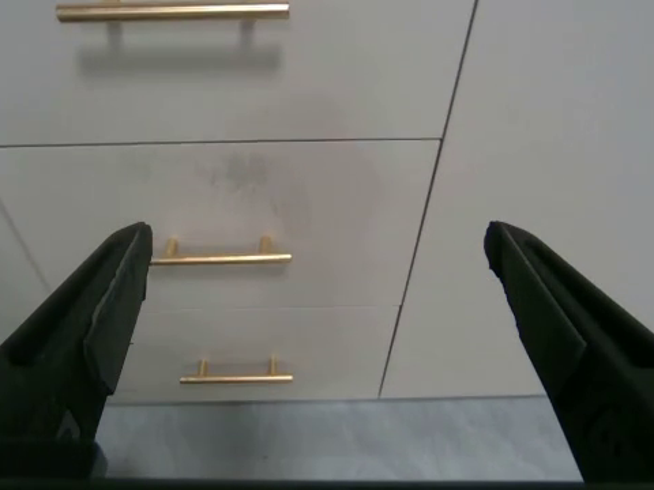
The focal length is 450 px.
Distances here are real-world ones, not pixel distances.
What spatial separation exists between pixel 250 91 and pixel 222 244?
0.175 m

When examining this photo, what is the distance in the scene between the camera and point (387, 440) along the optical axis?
0.715 meters

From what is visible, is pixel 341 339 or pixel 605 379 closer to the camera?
pixel 605 379

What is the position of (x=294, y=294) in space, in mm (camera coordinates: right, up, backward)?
(-39, -58, -527)

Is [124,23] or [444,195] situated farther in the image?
[444,195]

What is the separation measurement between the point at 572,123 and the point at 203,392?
61.9 centimetres

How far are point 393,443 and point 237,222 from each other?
478 mm

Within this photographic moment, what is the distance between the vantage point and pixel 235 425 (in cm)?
72.1

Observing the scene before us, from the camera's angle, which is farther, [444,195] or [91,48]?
[444,195]

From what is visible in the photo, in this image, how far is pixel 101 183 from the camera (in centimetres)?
38.2

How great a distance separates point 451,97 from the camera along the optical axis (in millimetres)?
357

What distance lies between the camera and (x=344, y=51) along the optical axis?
1.044ft

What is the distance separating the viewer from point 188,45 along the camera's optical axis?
30.2cm

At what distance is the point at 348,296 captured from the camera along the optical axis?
538mm

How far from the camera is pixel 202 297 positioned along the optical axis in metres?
0.516

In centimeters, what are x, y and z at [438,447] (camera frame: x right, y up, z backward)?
(17.2, -31.8, -71.1)

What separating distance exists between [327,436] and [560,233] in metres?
0.464

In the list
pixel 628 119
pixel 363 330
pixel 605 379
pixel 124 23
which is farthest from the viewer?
pixel 363 330

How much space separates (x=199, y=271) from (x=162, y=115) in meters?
0.195

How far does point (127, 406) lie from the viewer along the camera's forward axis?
0.739 m

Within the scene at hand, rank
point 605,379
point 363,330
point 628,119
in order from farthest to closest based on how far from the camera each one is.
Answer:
point 363,330 > point 628,119 > point 605,379

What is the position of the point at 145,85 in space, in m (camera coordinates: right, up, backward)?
(-0.137, 0.121, -0.319)

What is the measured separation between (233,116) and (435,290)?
12.77 inches
